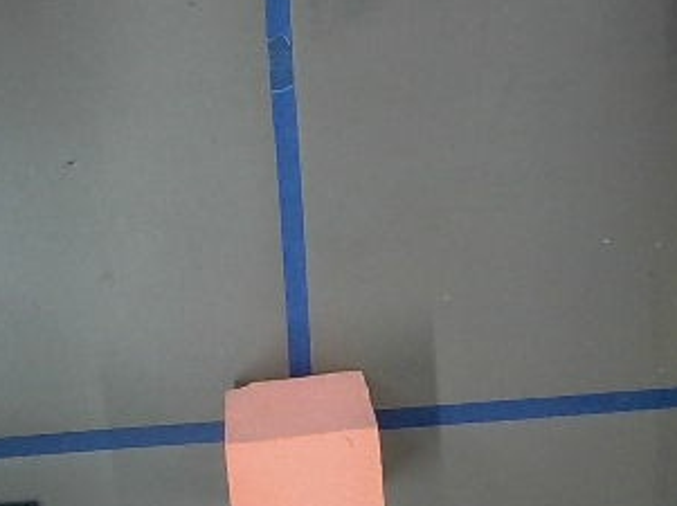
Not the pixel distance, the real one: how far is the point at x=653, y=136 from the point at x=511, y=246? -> Approx. 7.7 centimeters.
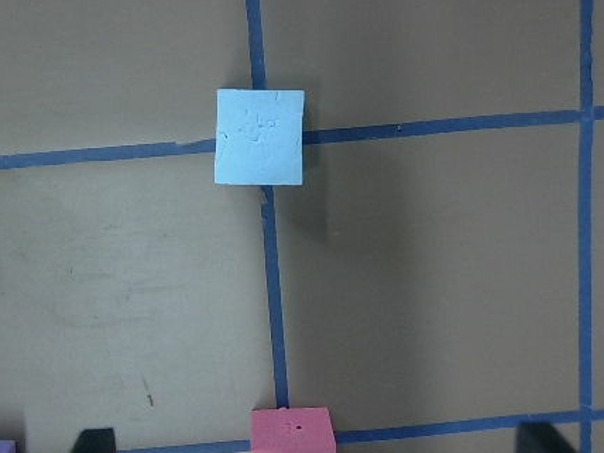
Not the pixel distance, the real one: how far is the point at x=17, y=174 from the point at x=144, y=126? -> Approx. 10.0 centimeters.
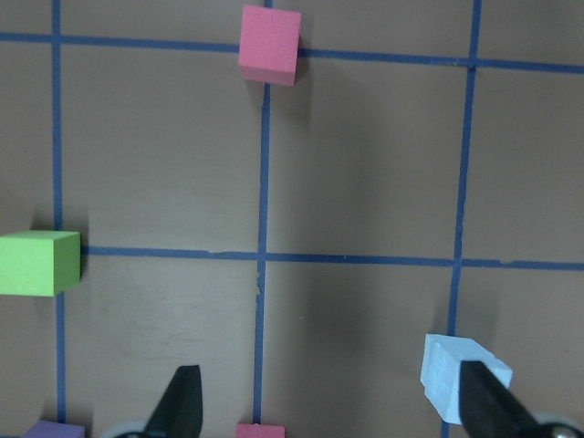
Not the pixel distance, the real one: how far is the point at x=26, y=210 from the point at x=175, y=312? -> Approx. 21.1 centimeters.
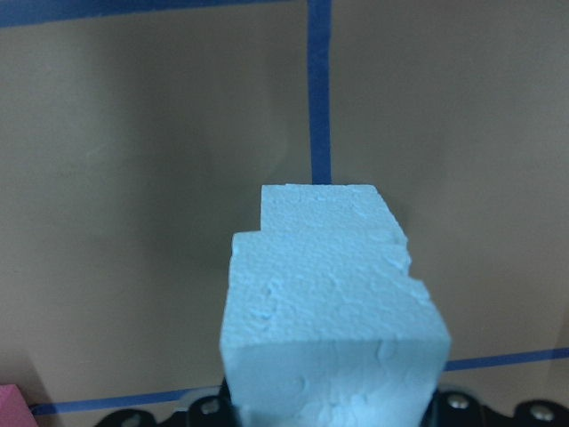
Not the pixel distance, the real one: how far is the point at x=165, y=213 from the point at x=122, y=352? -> Approx. 10.6 centimeters.
